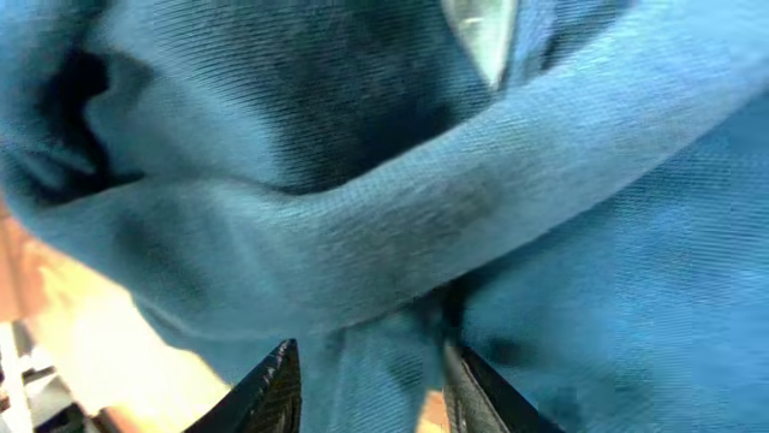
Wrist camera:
To get the tool pointing straight at the blue fabric at <266, 155>, which way do I go and by how much, in cm? Leave out the unit. Positive means left and down. 2.5, -4.7
Tell me the along-axis distance from the gripper's tips to the blue fabric at <266, 155>. Give it in cm. Leave out the unit. 1.2
